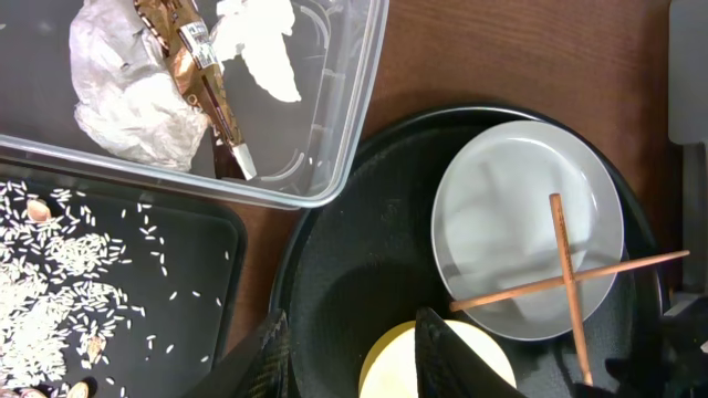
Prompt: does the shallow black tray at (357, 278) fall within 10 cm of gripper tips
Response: No

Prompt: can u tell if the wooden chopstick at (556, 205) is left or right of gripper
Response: Right

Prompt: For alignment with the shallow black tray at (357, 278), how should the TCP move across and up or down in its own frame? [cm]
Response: Right by 0.3 cm and down by 11.4 cm

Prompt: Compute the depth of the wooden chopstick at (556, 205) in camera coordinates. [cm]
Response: About 28.0 cm

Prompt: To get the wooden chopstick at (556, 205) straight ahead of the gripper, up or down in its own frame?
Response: Down

